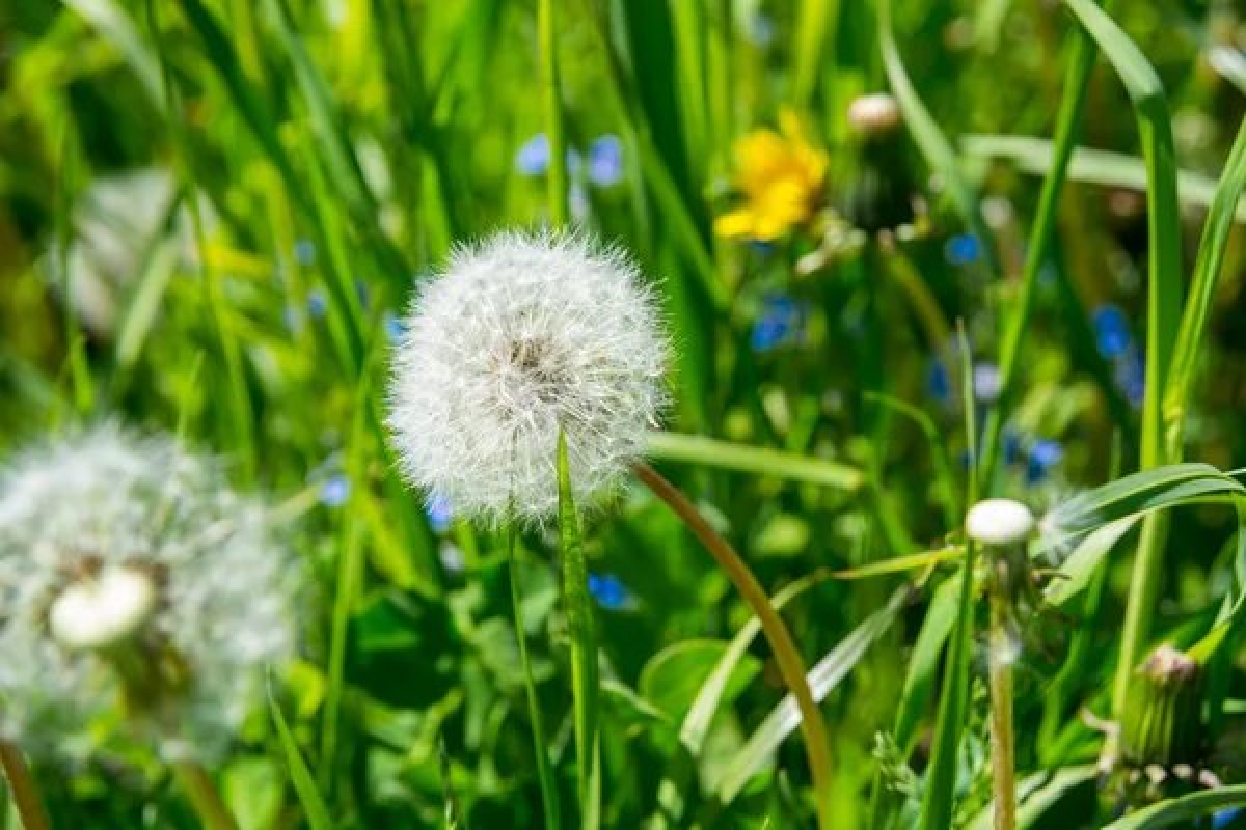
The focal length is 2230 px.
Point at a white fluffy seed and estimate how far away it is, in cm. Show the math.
Location: (526, 374)
Edges: (435, 496), (617, 250)
Apparent span = sqrt((617 - 435)**2 + (496 - 250)**2) = 306 px
Actual span ~ 4.4 cm
Distance = focal length * actual span / apparent span = 2230 * 4.4 / 306 = 32.1 cm
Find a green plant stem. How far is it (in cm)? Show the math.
Location: (1039, 239)
Edges: (985, 484), (1089, 36)
Apparent span = sqrt((1089 - 985)**2 + (484 - 36)**2) = 460 px
Actual span ~ 7.6 cm
Distance = focal length * actual span / apparent span = 2230 * 7.6 / 460 = 36.8 cm
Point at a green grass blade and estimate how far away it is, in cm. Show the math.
Location: (819, 687)
Edges: (719, 799), (906, 590)
Apparent span = sqrt((906 - 719)**2 + (799 - 590)**2) = 280 px
Actual span ~ 4.5 cm
Distance = focal length * actual span / apparent span = 2230 * 4.5 / 280 = 35.8 cm
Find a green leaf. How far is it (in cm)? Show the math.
Location: (752, 459)
Edges: (648, 443), (862, 480)
Apparent span = sqrt((862 - 648)**2 + (480 - 443)**2) = 217 px
Actual span ~ 3.6 cm
Distance = focal length * actual span / apparent span = 2230 * 3.6 / 217 = 37.0 cm
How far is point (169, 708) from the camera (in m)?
0.291
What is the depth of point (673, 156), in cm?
45.7
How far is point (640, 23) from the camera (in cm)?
45.5
